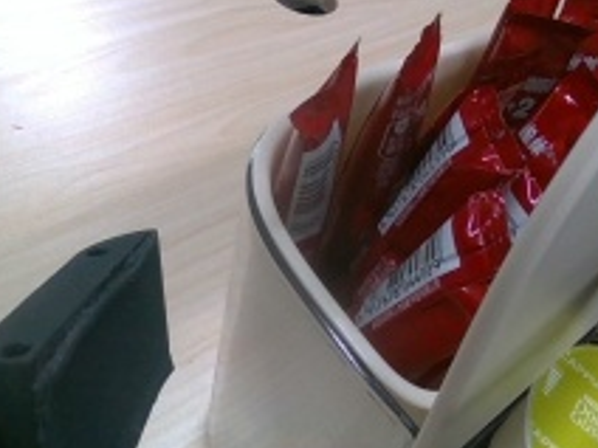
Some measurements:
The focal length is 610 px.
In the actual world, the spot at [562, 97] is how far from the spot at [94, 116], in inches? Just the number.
9
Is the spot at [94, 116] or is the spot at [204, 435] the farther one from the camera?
spot at [94, 116]
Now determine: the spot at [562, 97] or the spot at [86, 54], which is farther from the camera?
spot at [86, 54]
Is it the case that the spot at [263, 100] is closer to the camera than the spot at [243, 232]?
No
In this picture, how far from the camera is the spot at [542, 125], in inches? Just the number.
6
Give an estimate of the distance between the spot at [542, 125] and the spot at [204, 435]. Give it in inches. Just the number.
6
